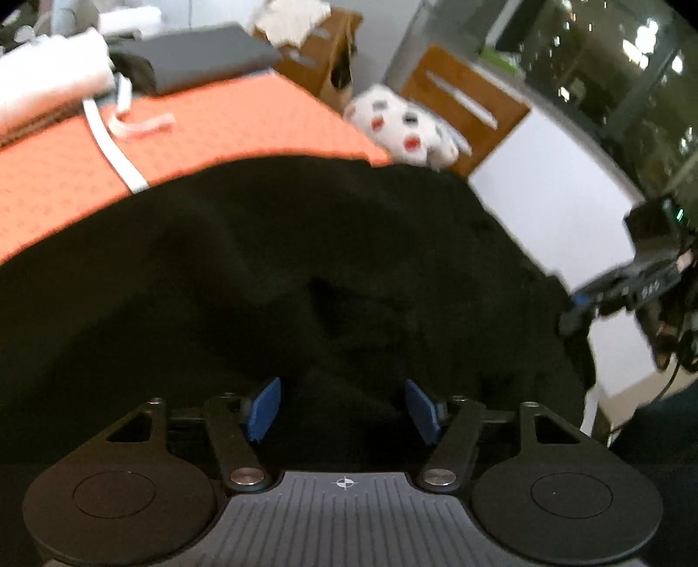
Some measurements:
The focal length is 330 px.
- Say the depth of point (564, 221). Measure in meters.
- Maybe 1.301 m.
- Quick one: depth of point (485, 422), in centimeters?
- It's roughly 8.7 cm from the lens.
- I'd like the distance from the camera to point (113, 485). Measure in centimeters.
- About 4.9 cm from the camera.
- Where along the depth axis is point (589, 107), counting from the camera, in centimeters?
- Roughly 98.6 cm.
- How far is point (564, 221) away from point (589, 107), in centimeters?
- Roughly 60.3 cm.
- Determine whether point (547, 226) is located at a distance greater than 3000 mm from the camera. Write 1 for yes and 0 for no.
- 0
